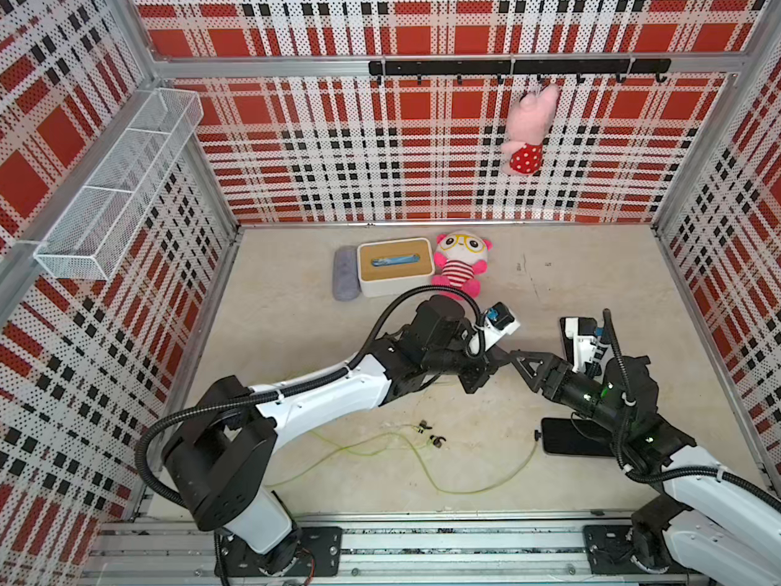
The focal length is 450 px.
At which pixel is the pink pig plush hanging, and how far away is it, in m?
(523, 153), 0.994 m
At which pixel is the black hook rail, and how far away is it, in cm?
(541, 68), 89.0 cm
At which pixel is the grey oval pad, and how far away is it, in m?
(346, 286), 1.073 m
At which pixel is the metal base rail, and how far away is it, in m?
(445, 567), 0.744 m
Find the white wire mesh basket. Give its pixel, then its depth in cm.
(87, 240), 69.6 cm
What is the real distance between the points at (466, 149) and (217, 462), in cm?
88.1
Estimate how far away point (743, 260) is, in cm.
96.4
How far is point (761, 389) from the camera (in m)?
0.915
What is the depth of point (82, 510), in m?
0.737
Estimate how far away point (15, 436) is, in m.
0.620
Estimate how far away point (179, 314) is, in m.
1.030
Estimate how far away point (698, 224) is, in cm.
111.7
